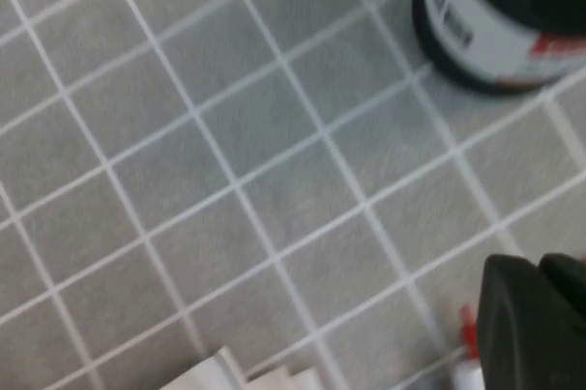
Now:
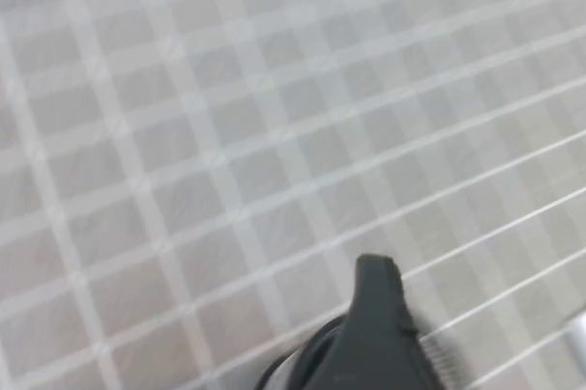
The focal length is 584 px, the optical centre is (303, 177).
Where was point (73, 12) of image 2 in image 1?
out of view
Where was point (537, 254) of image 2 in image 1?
out of view
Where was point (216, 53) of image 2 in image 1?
out of view
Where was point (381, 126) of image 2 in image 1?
out of view
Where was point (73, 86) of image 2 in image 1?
out of view
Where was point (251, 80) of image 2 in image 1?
out of view
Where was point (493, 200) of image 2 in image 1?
out of view
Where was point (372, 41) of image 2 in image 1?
out of view
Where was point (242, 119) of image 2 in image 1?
out of view
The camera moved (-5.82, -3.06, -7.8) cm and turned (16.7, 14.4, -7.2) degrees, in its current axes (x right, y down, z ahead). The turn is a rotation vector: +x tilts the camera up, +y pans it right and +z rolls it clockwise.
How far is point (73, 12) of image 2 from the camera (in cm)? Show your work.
In image 1: out of view, so can't triangulate
Depth by eye ≈ 37.1 cm
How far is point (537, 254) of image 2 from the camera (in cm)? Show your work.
In image 1: out of view, so can't triangulate
Depth by eye ≈ 40.6 cm
